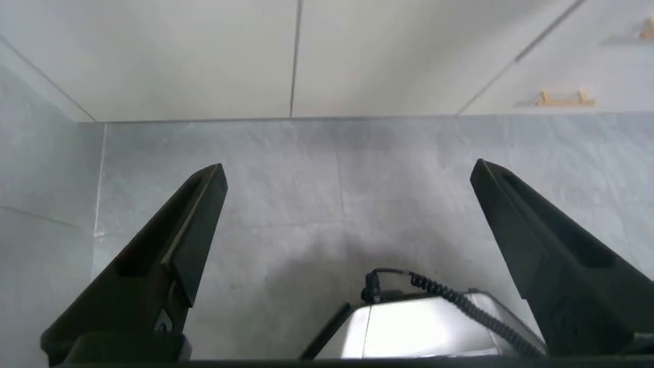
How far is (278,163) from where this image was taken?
81.9 centimetres

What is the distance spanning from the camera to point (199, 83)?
587mm

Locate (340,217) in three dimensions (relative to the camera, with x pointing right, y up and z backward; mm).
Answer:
(35, -70, -806)

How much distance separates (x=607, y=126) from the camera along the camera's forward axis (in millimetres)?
985

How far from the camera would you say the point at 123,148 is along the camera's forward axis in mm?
766

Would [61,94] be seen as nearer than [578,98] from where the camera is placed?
Yes

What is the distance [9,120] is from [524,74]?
892mm

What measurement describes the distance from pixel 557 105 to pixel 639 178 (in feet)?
1.459

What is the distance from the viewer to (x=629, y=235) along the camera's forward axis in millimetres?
904

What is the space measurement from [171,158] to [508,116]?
915 mm

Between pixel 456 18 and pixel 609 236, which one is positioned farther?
pixel 609 236

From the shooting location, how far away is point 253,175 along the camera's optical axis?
0.802 meters

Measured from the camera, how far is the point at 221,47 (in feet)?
1.658

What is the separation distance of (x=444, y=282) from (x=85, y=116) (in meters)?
0.846

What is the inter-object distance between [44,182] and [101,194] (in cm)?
16.6

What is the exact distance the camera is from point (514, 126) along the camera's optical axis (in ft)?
3.083

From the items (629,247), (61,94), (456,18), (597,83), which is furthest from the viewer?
(629,247)

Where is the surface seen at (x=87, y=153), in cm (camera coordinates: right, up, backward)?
(-49.2, 7.0, -68.0)

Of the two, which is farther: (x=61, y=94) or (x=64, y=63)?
(x=61, y=94)

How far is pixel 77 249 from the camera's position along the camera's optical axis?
64.4 centimetres

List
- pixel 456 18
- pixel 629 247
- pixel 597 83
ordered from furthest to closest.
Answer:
pixel 629 247 > pixel 597 83 > pixel 456 18

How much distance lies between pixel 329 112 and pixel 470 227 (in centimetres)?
45.6

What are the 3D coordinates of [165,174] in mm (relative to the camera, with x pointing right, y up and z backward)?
(-373, 32, -769)
